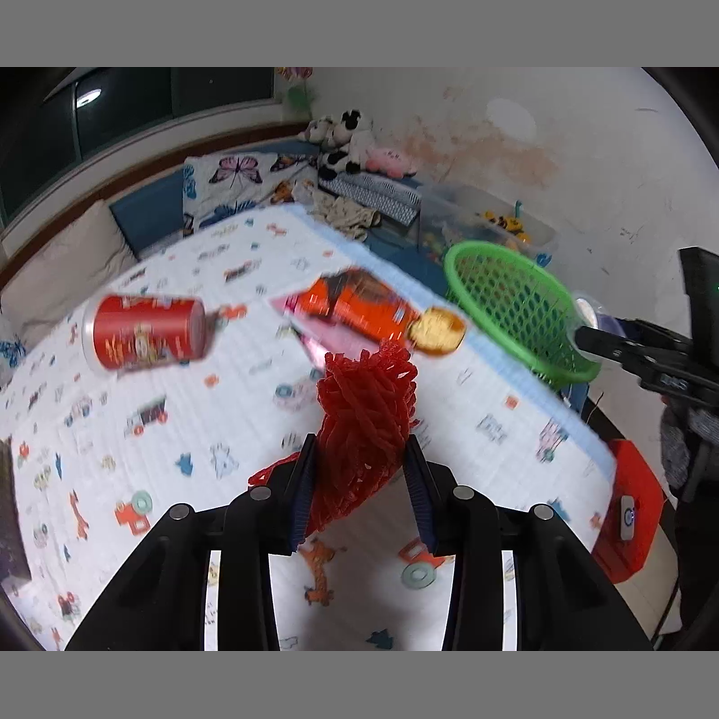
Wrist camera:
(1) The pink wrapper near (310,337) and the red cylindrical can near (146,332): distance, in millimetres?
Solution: 150 millimetres
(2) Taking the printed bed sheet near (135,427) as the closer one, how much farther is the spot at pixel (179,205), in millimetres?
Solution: 576 millimetres
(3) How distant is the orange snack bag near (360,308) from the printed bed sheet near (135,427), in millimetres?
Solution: 224 millimetres
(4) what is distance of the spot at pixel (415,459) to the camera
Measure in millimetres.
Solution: 97 millimetres
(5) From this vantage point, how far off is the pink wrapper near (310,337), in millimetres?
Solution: 246 millimetres
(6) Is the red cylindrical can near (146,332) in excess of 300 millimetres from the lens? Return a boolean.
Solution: False
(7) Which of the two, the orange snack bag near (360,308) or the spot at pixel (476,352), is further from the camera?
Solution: The spot at pixel (476,352)
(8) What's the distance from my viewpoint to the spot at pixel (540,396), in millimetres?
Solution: 228 millimetres
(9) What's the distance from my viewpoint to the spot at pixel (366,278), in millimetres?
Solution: 215 millimetres
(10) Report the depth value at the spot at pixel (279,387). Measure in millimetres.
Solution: 221 millimetres
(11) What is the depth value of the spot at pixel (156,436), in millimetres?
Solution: 184 millimetres
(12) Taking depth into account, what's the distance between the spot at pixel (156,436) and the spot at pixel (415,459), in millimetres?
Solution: 212 millimetres
